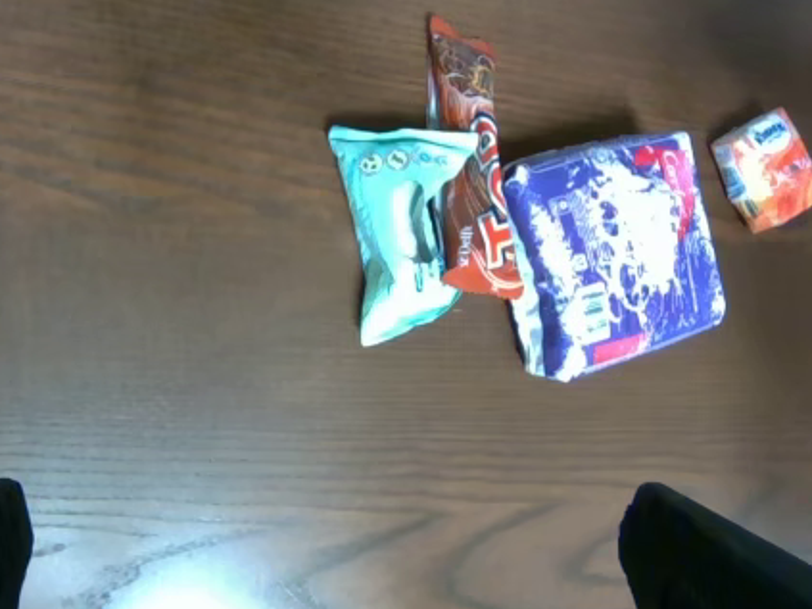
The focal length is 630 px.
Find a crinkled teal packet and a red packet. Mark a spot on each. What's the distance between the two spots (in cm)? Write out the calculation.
Crinkled teal packet: at (400, 164), depth ≈ 34.6 cm
Red packet: at (480, 254), depth ≈ 33.8 cm
Difference across the image ≈ 6.6 cm
Depth difference = 34.6 - 33.8 = 0.8 cm
Straight-line distance = √(difference across the image² + depth difference²) = √(6.6² + 0.8²) = 6.6 cm
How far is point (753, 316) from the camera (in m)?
0.461
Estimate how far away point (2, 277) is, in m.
0.326
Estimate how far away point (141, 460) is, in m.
0.343
